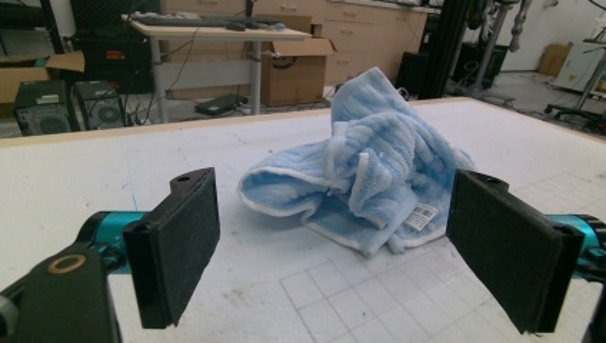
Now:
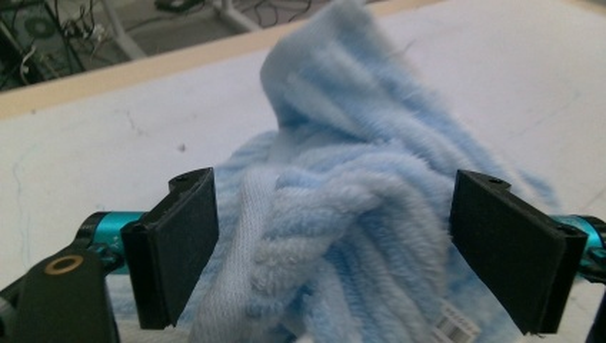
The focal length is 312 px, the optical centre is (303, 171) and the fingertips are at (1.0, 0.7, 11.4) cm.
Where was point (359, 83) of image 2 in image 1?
[379, 99]
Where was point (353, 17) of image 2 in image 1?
[376, 75]
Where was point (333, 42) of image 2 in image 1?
[368, 84]
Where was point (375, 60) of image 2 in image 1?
[385, 92]
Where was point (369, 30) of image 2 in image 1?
[383, 80]
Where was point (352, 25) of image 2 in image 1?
[376, 78]
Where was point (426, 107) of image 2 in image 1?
[407, 112]
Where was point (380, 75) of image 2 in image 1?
[387, 97]
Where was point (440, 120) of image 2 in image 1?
[414, 116]
